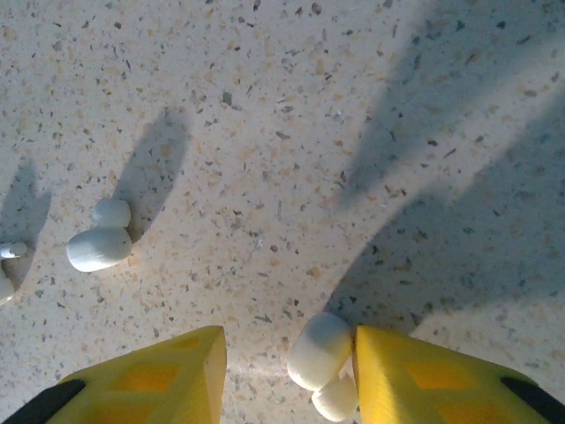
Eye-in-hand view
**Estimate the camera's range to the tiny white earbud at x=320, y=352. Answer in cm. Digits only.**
8.9

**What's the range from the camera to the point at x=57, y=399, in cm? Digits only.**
5.8

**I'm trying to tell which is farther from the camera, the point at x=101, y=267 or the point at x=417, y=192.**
point at x=101, y=267

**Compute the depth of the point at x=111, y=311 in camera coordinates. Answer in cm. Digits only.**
12.7

